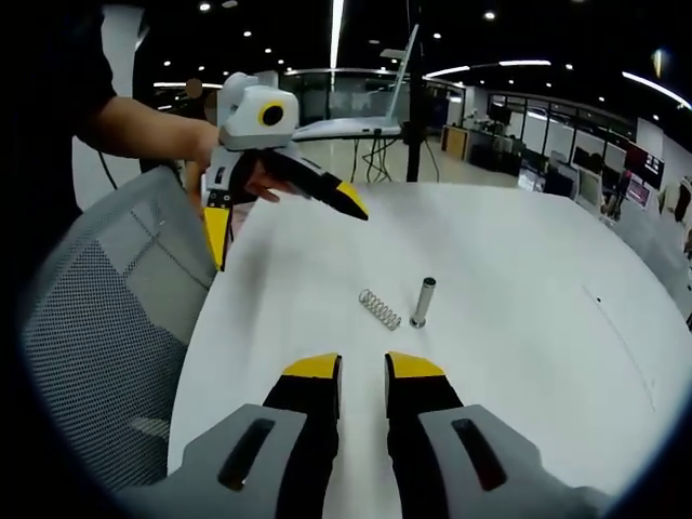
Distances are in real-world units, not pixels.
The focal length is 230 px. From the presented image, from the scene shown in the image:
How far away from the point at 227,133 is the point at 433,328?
0.905 feet

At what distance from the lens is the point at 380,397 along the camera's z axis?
0.515 ft

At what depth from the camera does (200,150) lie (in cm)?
20.2

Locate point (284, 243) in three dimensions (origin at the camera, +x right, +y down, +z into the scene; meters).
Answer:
(-0.107, -0.018, 0.337)

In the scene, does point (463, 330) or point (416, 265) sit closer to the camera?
point (463, 330)

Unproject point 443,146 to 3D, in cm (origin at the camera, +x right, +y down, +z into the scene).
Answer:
(202.4, -249.0, 454.6)

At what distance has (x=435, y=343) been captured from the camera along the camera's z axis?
0.651 feet

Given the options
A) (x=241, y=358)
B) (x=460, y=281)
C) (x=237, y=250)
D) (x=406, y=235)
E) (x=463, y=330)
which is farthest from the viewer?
(x=406, y=235)

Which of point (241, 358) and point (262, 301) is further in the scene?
point (262, 301)

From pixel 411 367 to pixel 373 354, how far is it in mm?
109

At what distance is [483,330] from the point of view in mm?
206

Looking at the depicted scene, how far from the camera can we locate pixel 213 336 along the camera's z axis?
19.4cm

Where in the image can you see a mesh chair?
[109,358]

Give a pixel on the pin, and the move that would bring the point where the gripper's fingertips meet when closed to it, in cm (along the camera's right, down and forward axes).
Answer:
(422,302), offset (5.6, -2.0, 7.0)

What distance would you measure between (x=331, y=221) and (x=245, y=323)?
0.237 metres

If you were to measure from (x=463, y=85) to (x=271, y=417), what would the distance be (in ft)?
21.979

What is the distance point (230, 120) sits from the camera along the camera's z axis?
16.2cm

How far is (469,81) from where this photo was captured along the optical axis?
13.467 ft

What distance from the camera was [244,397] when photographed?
14.8 centimetres
